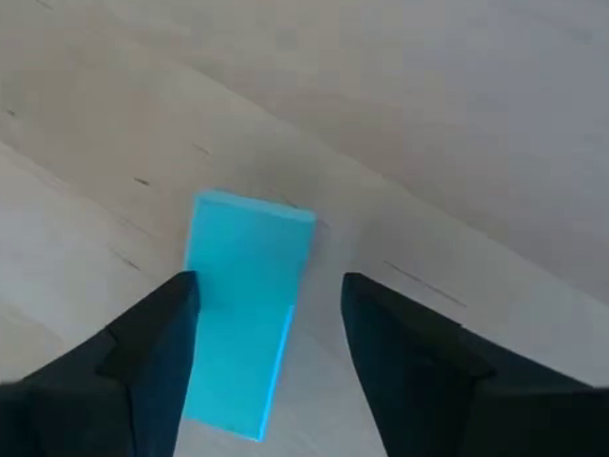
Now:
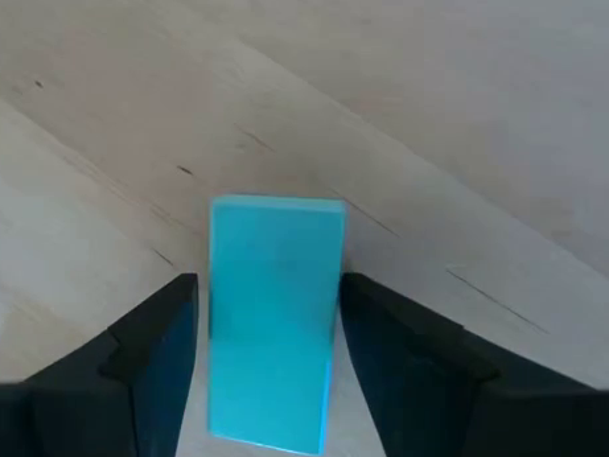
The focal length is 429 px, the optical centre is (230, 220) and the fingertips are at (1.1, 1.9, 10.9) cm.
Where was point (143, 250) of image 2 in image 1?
[112, 258]
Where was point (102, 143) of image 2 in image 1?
[72, 163]
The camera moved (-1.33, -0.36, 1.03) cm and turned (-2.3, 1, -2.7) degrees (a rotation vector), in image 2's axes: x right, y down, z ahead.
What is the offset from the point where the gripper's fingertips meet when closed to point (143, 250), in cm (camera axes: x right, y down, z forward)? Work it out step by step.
In image 1: (112, 258)
Lens distortion: small
Corrected for the turn = (112, 258) rotated by (2.3, -1, 2.7) degrees = (103, 235)
Parallax in x = 103 - 143 = -40 px
Pixels from centre = 103 - 230 = -127 px
Depth = (focal length * move right - pixels from centre * move ahead) / parallax = (429 * (-1.33) - (-127) * 1.03) / (-40) = (-570.57 - (-130.81)) / (-40) = -439.76 / (-40) = 11.0 cm
Right of the camera = (x - centre x) * depth / focal length = (143 - 230) * 11.0 / 429 = -2.2 cm
Down from the camera = (y - centre y) * depth / focal length = (250 - 220) * 11.0 / 429 = 0.8 cm
From the fingertips = (right, down, depth) - fingertips = (-2.2, 0.8, 11.0) - (1.1, 1.9, 10.9) = (-3.3, -1.1, 0.1) cm
Is that point where the fingertips would close? maybe
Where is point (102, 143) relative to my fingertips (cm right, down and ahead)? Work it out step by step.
In image 1: (72, 163)
Lens distortion: small
Corrected for the turn = (72, 163) rotated by (2.3, -1, 2.7) degrees = (66, 137)
Parallax in x = 66 - 102 = -36 px
Pixels from centre = 66 - 230 = -164 px
Depth = (focal length * move right - pixels from centre * move ahead) / parallax = (429 * (-1.33) - (-164) * 1.03) / (-36) = (-570.57 - (-168.92)) / (-36) = -401.65 / (-36) = 11.2 cm
Right of the camera = (x - centre x) * depth / focal length = (102 - 230) * 11.2 / 429 = -3.3 cm
Down from the camera = (y - centre y) * depth / focal length = (143 - 220) * 11.2 / 429 = -2.0 cm
From the fingertips = (right, down, depth) - fingertips = (-3.3, -2.0, 11.2) - (1.1, 1.9, 10.9) = (-4.4, -3.9, 0.3) cm
Is that point where the fingertips would close? no
